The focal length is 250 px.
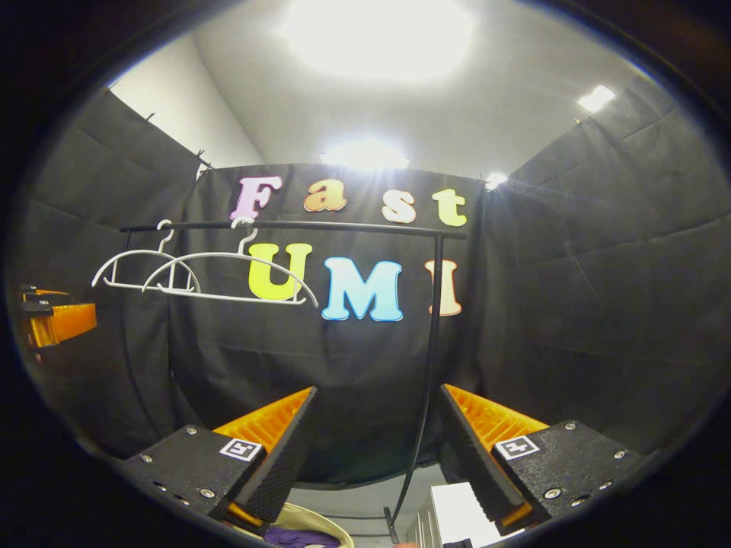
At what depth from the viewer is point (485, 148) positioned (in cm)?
221.0

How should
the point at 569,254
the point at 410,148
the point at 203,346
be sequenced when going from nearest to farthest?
the point at 569,254 → the point at 203,346 → the point at 410,148

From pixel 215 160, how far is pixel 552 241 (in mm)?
2854

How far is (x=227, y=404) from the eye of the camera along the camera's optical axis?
83.1 cm

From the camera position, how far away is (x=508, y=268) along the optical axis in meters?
0.93

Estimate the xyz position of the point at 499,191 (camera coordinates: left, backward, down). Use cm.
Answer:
(-71.0, -109.2, -50.9)

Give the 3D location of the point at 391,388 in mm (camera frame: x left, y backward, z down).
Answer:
(-100, -910, 542)

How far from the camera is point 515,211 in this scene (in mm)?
935

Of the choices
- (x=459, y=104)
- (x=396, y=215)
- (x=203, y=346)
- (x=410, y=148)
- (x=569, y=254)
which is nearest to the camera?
(x=569, y=254)

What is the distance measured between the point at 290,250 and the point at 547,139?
2855 millimetres

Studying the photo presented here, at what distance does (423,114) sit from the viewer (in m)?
1.89

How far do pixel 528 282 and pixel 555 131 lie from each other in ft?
7.67

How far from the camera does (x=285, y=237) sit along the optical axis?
3.626 ft

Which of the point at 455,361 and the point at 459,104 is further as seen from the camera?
the point at 459,104

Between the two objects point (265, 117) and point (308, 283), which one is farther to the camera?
point (265, 117)

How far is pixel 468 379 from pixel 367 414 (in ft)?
1.57

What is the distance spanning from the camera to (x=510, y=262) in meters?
0.92

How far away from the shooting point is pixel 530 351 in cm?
67.4

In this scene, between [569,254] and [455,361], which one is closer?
[569,254]

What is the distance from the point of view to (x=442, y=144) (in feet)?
7.64

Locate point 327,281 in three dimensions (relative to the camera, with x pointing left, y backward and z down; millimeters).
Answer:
(161, -1032, 38)

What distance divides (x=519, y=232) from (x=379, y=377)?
0.92 m

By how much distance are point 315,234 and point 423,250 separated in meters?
0.52
